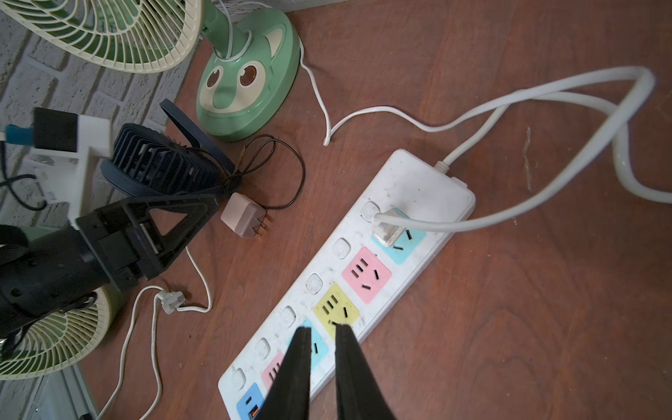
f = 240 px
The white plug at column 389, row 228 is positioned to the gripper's right.
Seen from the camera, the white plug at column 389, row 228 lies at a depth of 0.194 meters.
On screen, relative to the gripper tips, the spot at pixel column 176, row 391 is lower.
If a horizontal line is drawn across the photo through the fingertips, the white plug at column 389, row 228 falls above it.
